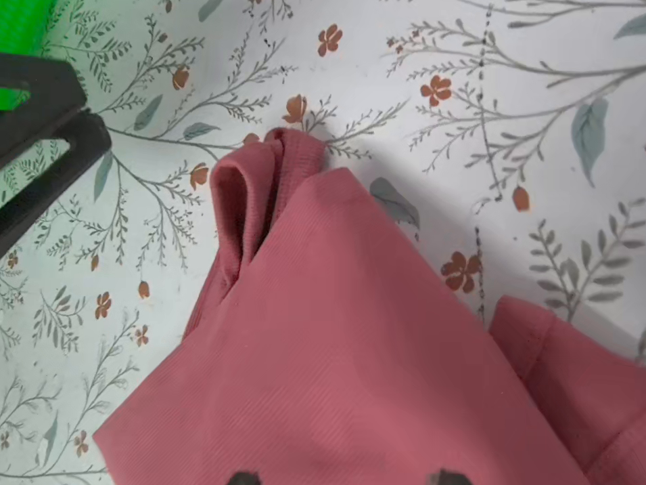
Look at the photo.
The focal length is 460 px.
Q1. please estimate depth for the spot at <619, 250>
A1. about 15.8 cm

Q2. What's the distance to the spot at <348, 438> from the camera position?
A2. about 15.3 cm

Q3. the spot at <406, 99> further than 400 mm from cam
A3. no

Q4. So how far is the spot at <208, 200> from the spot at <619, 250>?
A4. about 21.3 cm

